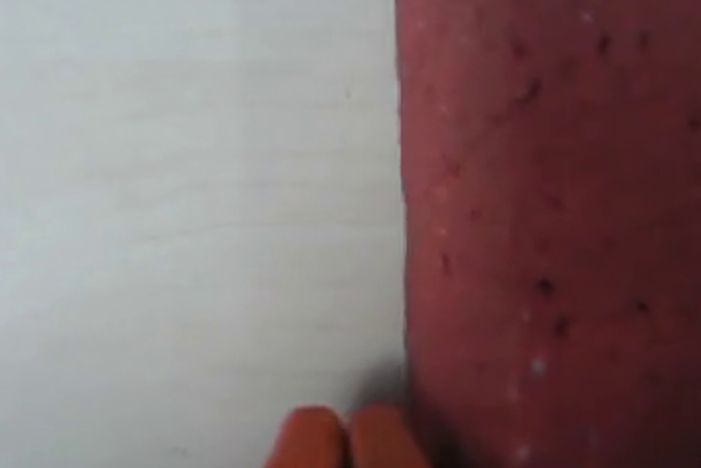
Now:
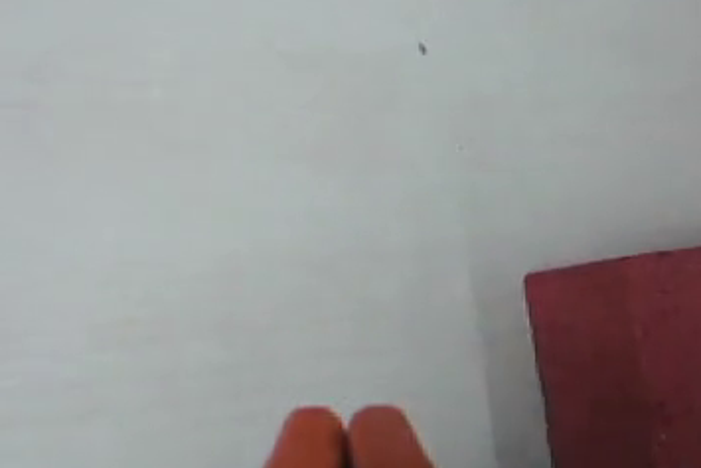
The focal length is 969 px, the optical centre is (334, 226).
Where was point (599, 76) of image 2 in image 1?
out of view
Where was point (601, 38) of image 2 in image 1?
out of view
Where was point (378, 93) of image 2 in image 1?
out of view
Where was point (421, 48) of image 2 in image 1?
out of view
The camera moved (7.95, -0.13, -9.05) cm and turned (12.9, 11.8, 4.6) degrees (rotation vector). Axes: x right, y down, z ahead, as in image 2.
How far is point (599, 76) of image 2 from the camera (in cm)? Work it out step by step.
Match in image 1: out of view, so can't triangulate
Estimated depth ≈ 30.0 cm
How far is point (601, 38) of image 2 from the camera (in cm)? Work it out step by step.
Match in image 1: out of view, so can't triangulate
Estimated depth ≈ 30.1 cm
